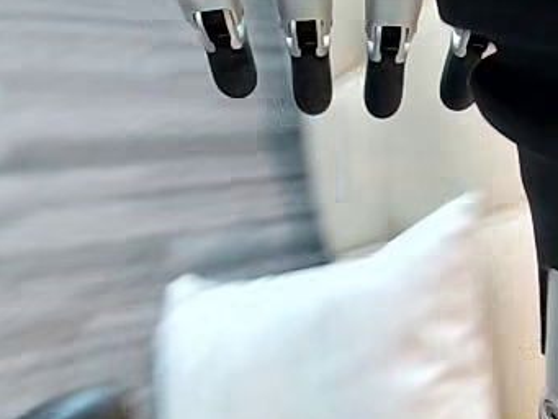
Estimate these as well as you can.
closest to lens, point [270, 360] or point [228, 282]:
point [270, 360]
further back: point [120, 287] or point [373, 279]:
point [120, 287]
point [470, 301] camera distance:
340 millimeters
